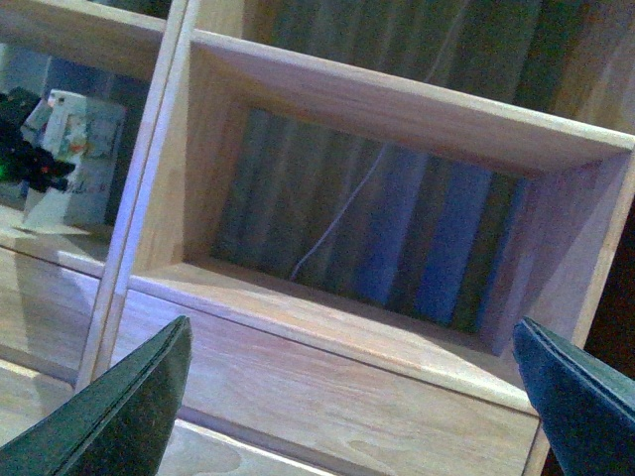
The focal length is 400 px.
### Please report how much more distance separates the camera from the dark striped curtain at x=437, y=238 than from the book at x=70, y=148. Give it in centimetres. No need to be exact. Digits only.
22

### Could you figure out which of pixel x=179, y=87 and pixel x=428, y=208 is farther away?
pixel x=428, y=208

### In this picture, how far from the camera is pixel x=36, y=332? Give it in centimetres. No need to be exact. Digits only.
53

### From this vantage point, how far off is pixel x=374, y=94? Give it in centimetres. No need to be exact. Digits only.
50

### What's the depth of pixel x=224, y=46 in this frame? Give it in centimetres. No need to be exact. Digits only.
49

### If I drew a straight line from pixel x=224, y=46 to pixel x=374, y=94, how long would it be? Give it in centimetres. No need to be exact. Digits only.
20

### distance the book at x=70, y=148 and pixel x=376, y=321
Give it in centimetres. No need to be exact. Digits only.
59

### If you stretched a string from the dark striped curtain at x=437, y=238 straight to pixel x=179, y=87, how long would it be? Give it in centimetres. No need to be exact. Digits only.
61

